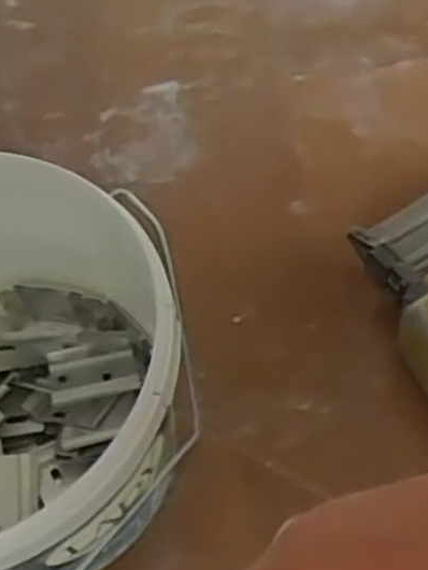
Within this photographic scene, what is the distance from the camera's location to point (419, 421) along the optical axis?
47.6 centimetres

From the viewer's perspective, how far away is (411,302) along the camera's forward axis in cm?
47.1

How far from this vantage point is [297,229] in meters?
0.56

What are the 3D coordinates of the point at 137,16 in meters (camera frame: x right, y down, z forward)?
(-0.059, -0.210, 0.660)

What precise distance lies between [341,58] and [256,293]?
21.1cm

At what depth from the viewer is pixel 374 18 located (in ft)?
2.11

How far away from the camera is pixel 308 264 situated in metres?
0.54

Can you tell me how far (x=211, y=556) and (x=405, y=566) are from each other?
26.2 cm

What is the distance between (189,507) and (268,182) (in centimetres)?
22.8

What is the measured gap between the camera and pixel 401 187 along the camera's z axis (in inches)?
22.60

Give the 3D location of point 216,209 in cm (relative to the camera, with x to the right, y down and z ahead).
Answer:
(0.3, -5.2, 57.0)

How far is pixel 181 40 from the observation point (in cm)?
64.0

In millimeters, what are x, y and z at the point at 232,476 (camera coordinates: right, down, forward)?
(12, 110, 478)

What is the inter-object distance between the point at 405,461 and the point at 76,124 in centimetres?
33.2

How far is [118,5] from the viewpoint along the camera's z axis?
670 mm

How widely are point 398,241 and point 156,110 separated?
21.5cm

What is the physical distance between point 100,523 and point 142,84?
13.67 inches

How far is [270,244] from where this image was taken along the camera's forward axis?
553 millimetres
